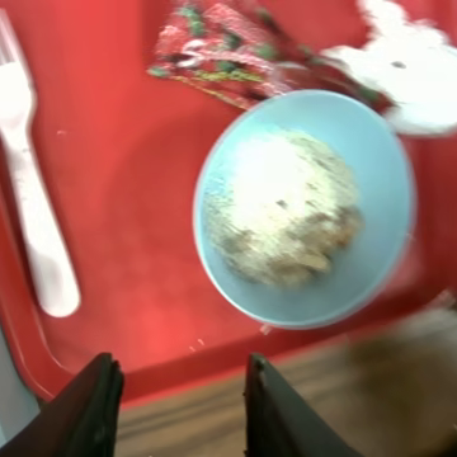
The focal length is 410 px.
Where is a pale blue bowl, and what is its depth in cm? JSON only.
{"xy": [323, 113], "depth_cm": 21.5}
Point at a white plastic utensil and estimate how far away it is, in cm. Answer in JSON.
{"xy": [3, 84], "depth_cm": 20.5}
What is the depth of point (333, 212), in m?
0.239
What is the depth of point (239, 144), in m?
0.230
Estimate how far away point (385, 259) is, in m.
0.223
